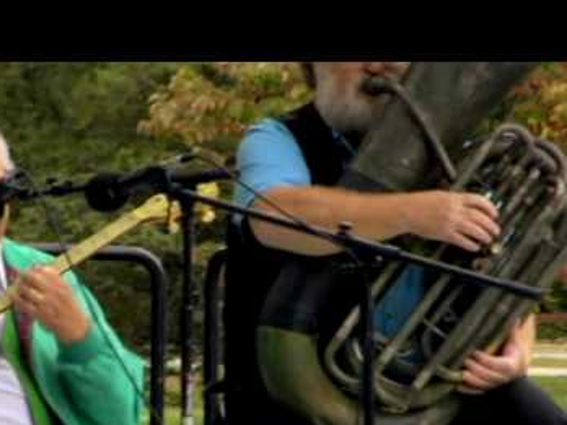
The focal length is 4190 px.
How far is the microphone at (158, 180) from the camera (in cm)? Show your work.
Edges: (89, 205), (226, 168)
Actual size across the line of sight ≈ 28.9 cm
Apparent size = √((226 − 89)² + (205 − 168)²) = 142 px
Distance = focal length × actual size ÷ apparent size = 4190 × 28.9 ÷ 142 = 852.8 cm
